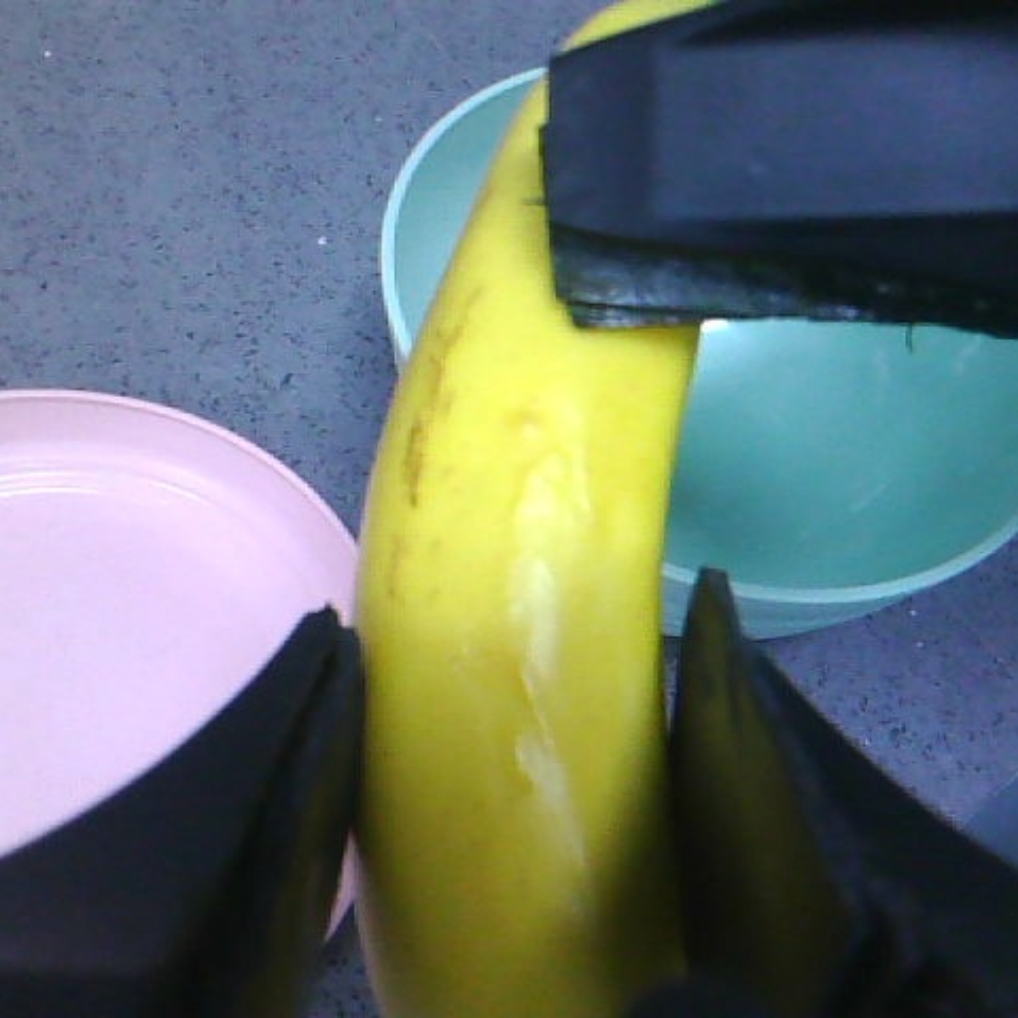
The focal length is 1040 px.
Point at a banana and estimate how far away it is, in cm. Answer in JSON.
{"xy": [512, 832], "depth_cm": 11.0}
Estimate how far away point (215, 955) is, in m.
0.07
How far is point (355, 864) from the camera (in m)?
0.12
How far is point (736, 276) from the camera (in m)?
0.12
